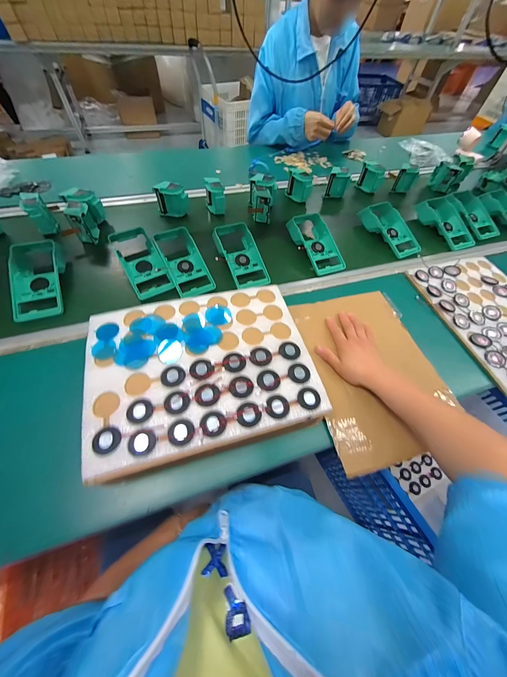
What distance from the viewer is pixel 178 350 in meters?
0.36

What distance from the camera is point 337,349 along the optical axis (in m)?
0.45

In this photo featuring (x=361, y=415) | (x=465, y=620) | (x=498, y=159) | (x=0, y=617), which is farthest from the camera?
(x=498, y=159)

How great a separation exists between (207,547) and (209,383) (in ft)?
0.58

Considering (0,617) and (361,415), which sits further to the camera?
(0,617)

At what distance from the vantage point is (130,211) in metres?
0.69

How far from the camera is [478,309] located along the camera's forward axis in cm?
54.2

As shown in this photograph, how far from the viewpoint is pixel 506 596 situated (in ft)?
0.54

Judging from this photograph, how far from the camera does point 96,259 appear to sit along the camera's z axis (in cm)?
61.9

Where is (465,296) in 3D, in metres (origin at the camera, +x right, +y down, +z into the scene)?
(0.495, -0.097, 0.558)

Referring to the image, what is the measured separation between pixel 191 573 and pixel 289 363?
257 millimetres

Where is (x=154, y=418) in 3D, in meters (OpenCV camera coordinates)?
(-0.131, 0.105, 0.315)

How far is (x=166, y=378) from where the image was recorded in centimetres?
34.2

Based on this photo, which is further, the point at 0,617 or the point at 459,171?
the point at 459,171

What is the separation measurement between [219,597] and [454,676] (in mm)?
159

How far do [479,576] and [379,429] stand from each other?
0.21 meters

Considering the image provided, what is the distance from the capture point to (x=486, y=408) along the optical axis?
0.75m

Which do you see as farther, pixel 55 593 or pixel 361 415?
pixel 55 593

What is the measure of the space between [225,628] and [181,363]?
0.872 feet

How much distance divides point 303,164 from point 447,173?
0.50 meters

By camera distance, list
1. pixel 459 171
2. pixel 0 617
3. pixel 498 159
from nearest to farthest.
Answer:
pixel 0 617, pixel 459 171, pixel 498 159

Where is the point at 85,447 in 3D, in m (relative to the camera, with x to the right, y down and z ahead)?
(-0.208, 0.135, 0.297)

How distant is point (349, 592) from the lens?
0.589ft
